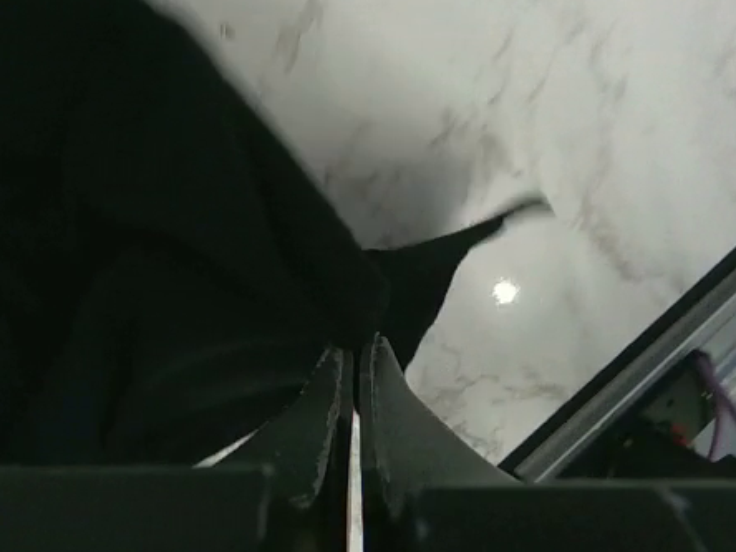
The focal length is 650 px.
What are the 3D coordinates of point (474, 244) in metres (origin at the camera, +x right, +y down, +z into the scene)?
(0.062, -0.018, 0.378)

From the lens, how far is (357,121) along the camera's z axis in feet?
1.065

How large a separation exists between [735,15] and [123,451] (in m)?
0.467

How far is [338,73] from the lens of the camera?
0.314 metres

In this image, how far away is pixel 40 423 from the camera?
0.883 feet

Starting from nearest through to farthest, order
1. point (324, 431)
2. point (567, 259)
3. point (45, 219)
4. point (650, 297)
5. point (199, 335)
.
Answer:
point (324, 431), point (45, 219), point (199, 335), point (567, 259), point (650, 297)

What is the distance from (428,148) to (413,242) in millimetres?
52

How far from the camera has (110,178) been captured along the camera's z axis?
0.263m

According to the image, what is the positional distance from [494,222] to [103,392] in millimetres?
230

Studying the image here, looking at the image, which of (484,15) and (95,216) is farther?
(484,15)

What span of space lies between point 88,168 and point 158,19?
68mm

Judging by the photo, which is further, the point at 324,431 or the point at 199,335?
the point at 199,335

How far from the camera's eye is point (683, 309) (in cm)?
49.4

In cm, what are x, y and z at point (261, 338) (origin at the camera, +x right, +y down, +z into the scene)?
(-5.0, 3.0, 30.6)

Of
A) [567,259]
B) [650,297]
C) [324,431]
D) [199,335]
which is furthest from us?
[650,297]

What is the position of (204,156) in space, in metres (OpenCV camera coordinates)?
(-0.070, -0.051, 0.275)

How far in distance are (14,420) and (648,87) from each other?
404 mm

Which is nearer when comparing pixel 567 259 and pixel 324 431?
pixel 324 431

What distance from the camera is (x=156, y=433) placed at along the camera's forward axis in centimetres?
29.3

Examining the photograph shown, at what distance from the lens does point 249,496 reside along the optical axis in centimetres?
3.6

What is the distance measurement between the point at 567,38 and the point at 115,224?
0.891 ft

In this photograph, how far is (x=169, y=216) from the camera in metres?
0.274

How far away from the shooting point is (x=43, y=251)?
0.263 metres
